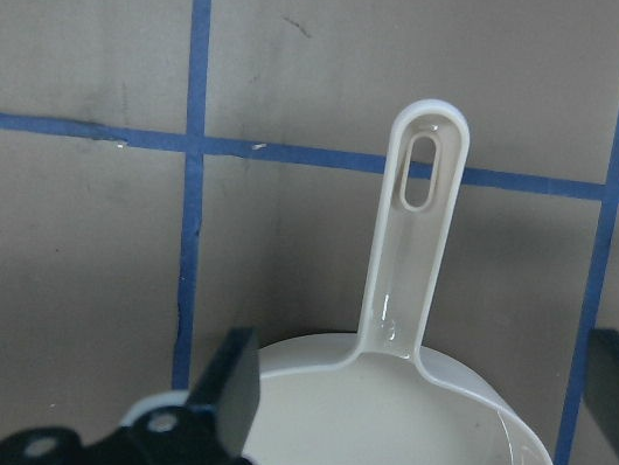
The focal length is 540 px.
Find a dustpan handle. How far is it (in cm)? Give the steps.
Pixel: (411, 229)
Endpoints: (393, 355), (436, 101)
Span in pixels = sqrt((436 - 393)**2 + (355 - 101)**2) = 258 px
Actual span ~ 14.6 cm
Depth = focal length * actual span / span in pixels = 540 * 14.6 / 258 = 30.6 cm
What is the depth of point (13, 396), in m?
0.31
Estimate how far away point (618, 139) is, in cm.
30.5
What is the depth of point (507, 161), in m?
0.30
